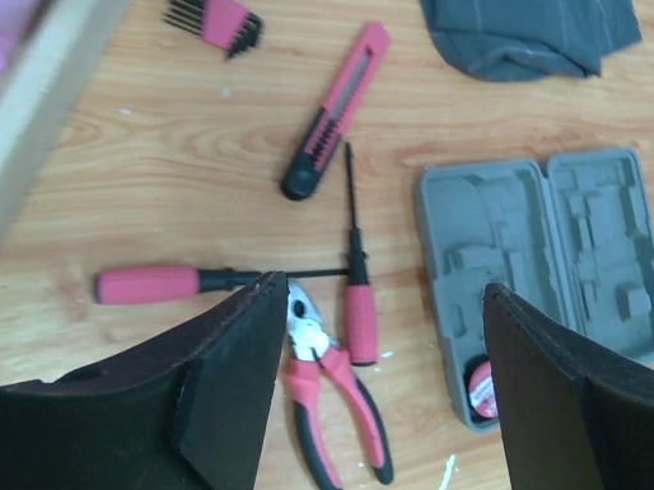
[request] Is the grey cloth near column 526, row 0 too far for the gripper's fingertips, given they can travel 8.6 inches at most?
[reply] Yes.
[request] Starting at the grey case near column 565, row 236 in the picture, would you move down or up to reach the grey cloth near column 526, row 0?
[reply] Up.
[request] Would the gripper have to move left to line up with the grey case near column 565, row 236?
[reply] No.
